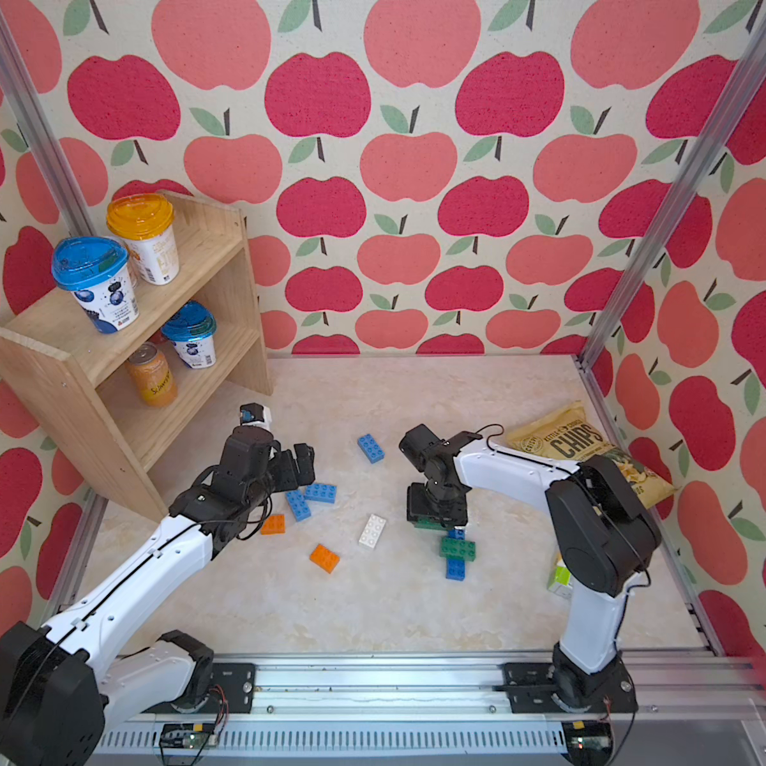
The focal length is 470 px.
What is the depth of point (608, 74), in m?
0.791
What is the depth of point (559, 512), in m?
0.516
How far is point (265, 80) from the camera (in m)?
0.803
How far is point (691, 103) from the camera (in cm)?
81.8
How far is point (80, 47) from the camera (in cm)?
75.6
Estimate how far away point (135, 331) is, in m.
0.673
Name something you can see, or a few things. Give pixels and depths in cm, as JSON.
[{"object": "aluminium base rail", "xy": [435, 705], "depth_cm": 74.3}, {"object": "wooden shelf unit", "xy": [131, 406], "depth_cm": 85.8}, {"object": "orange lid yogurt cup", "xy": [143, 219], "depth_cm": 66.3}, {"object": "white lego brick", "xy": [371, 536], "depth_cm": 90.4}, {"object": "orange drink can", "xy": [153, 377], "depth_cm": 79.9}, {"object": "blue lid yogurt cup", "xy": [101, 278], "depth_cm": 59.7}]
